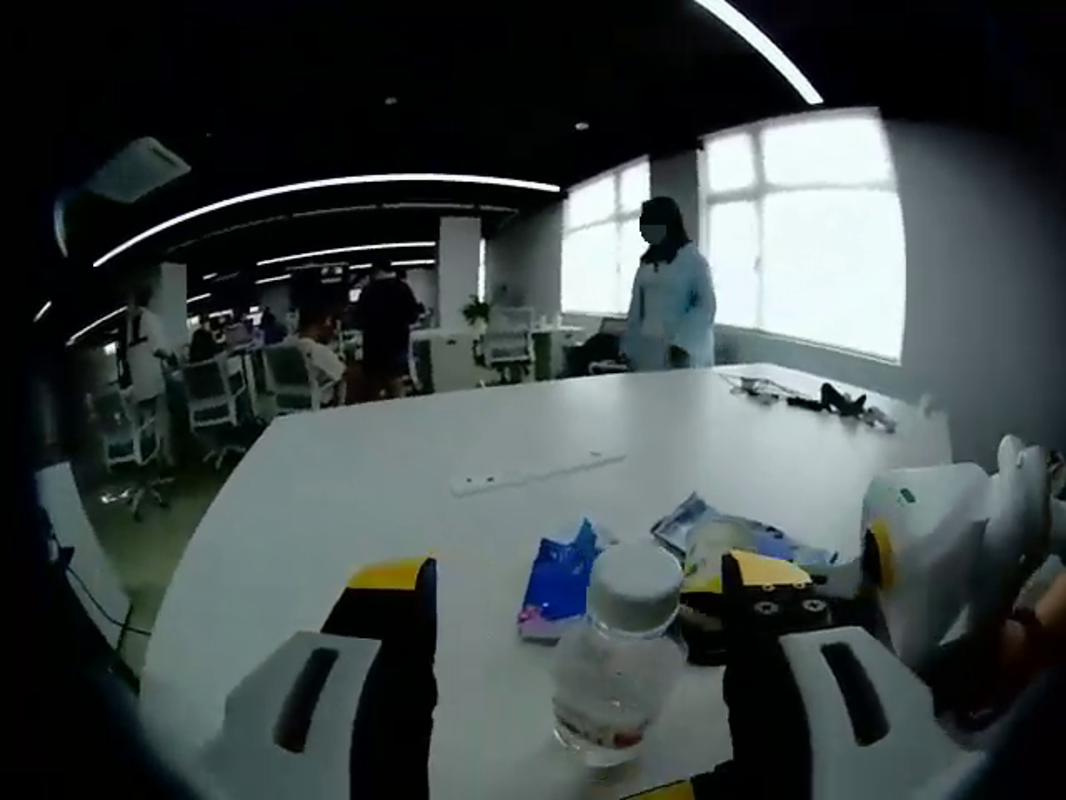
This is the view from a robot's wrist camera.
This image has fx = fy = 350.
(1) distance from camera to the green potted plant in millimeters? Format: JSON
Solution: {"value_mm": 3454}
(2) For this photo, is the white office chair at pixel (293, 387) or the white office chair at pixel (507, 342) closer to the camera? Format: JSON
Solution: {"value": "white office chair at pixel (293, 387)"}
